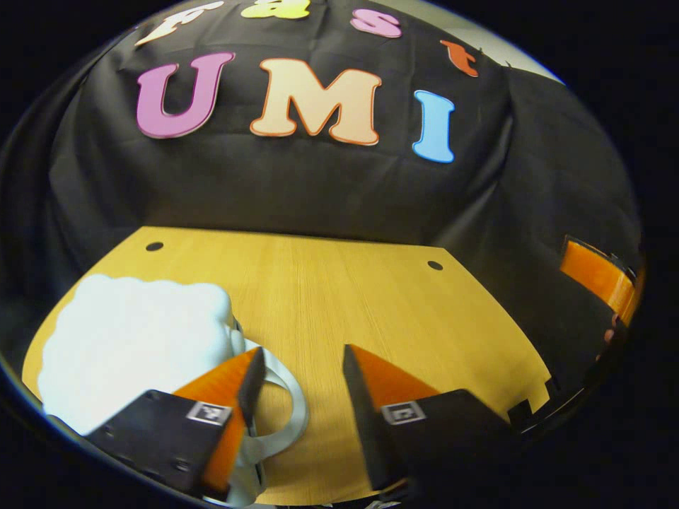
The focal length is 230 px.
[request] What's the camera depth reading for the wooden table at (349, 297)? Tell me briefly.
[reply] That's 454mm.
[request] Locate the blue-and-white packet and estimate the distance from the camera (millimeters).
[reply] I don't see a blue-and-white packet.
